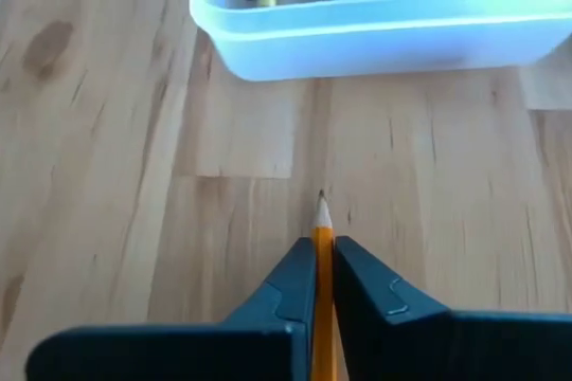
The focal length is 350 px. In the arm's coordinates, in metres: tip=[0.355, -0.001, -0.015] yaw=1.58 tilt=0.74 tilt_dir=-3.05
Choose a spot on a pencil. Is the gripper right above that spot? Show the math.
Pencil: pixel (322, 232)
Spot straight below the gripper: (318, 251)
Gap right in the image ≈ 0.001 m
Gap up in the image ≈ 0.003 m
Image right, in the arm's axes = (cos(yaw), sin(yaw)) = (cos(1.58), sin(1.58)) = (-0.009, 1.000)
Image up, in the arm's axes = (-sin(yaw), cos(yaw)) = (-1.000, -0.009)
Move = gap right × image right + gap up × image up = 0.001 × (-0.009, 1.000) + 0.003 × (-1.000, -0.009) = (-0.003, 0.001) m
Goal = tip + move = (0.355, -0.001) + (-0.003, 0.001) = (0.352, 0.000) m
Length of the move = √((-0.003)² + 0.001²) = 0.003 m
Lined up (within 0.02 m)? 0.003 < 0.02, so yes
